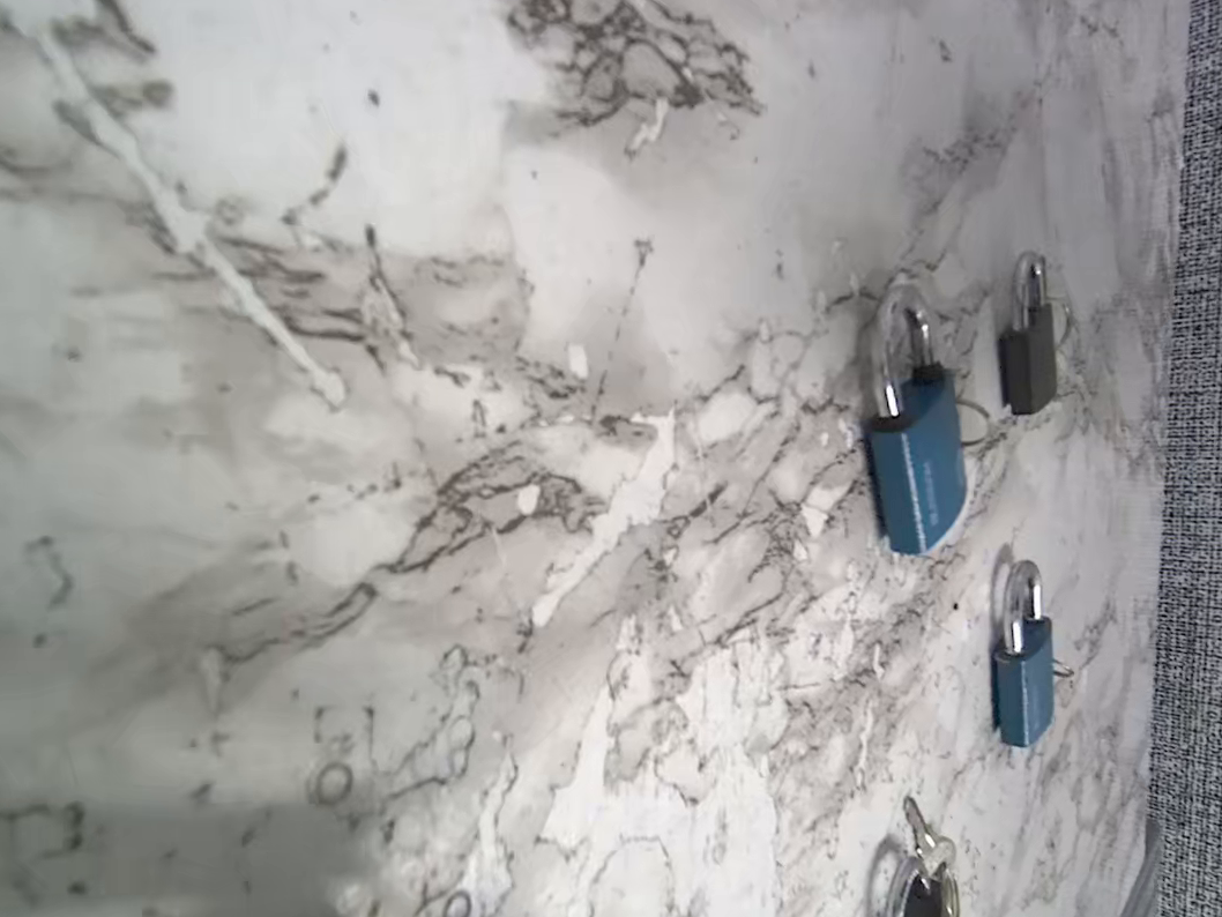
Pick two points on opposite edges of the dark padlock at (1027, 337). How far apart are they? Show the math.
Real span ~ 6.2 cm
Edges: (1027, 253), (1027, 414)
Apparent span = 414 - 253 = 161 px
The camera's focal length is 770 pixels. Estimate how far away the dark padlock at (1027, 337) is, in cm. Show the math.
Distance from the camera = focal length * real span / apparent span = 770 * 6.2 / 161 = 29.7 cm
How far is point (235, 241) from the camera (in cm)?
8.7
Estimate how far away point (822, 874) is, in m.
0.20
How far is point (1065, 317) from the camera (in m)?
0.34
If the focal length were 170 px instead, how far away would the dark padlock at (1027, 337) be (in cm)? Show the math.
Distance from the camera = focal length * real span / apparent span = 170 * 6.2 / 161 = 6.5 cm
